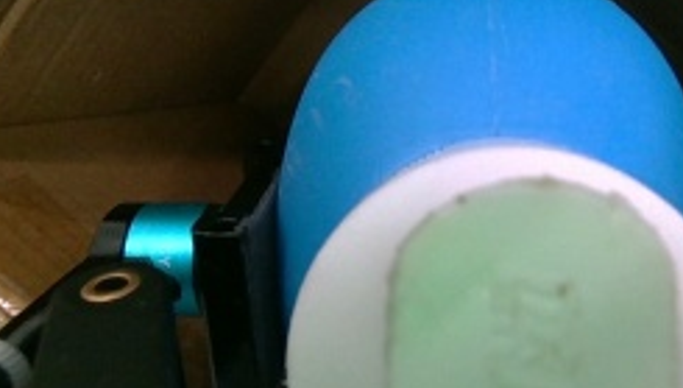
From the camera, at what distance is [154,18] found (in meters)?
0.143

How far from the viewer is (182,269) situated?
3.39 inches

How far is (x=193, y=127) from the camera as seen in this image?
0.637ft

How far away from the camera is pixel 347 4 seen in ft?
0.736

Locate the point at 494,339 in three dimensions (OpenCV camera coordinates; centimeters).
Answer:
(1.5, 1.4, 5.9)

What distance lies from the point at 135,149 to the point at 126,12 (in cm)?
4.0

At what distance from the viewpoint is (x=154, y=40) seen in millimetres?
151

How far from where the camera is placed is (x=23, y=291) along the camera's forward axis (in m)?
0.097

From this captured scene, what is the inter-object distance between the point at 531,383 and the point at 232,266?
4.1 cm

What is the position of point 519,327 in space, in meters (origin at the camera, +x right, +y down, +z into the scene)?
(0.018, 0.013, 0.059)

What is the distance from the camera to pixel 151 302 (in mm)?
75

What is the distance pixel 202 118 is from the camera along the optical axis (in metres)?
0.202

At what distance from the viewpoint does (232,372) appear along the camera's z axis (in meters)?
0.087

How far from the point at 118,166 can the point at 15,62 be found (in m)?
0.039

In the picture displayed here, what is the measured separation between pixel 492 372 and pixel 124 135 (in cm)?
12.8

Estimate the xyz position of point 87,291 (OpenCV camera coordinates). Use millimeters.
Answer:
(-30, 12, 78)
